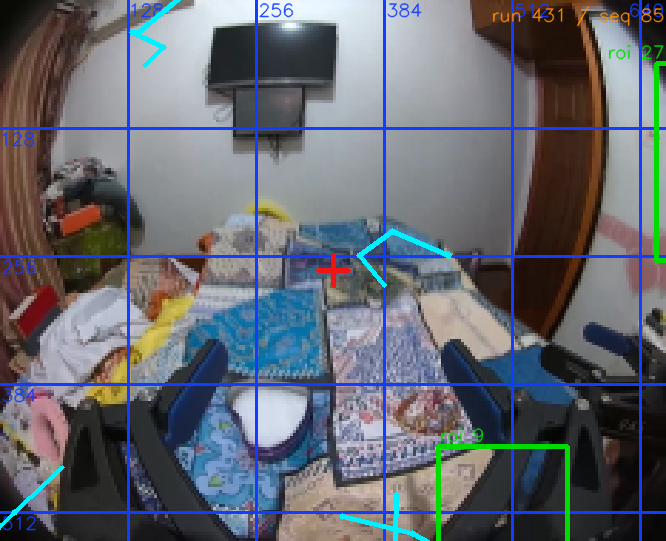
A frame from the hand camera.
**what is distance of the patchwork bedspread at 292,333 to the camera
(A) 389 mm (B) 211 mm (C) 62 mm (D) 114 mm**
(A)

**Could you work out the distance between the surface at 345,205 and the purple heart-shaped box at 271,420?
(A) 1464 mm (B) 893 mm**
(A)

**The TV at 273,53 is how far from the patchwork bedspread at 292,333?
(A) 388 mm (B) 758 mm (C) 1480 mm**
(C)

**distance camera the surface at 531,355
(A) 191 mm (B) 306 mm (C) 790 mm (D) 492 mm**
(B)

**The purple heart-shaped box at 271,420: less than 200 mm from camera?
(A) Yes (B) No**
(B)

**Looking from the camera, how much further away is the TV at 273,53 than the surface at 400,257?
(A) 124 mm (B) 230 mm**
(B)

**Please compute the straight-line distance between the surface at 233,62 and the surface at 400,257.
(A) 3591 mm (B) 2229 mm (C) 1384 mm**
(C)

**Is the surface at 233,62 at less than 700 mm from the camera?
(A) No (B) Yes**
(A)

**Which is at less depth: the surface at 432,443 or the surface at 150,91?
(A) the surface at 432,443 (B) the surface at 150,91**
(A)

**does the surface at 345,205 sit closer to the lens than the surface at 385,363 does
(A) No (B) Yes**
(A)

